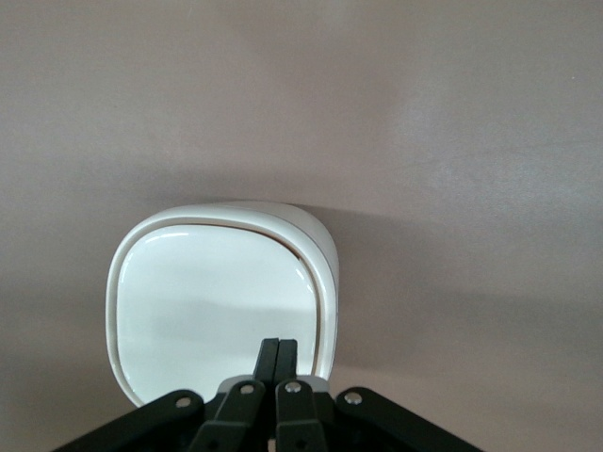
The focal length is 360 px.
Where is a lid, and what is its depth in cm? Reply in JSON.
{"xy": [203, 286], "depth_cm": 19.3}
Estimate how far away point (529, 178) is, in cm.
29.0
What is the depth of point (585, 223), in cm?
28.8
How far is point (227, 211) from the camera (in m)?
0.194
